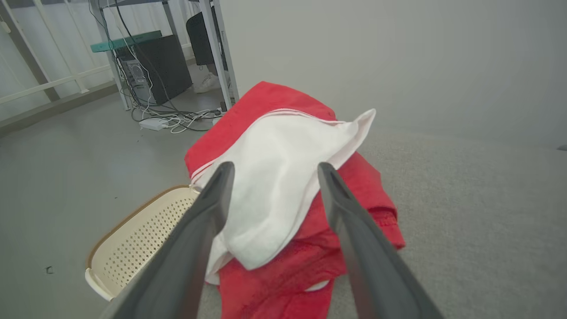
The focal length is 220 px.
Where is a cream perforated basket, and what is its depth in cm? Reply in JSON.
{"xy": [125, 249], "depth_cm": 53.7}
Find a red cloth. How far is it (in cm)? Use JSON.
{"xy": [262, 291], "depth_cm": 13.5}
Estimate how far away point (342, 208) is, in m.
0.075
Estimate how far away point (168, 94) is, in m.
1.522
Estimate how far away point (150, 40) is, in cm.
131.9
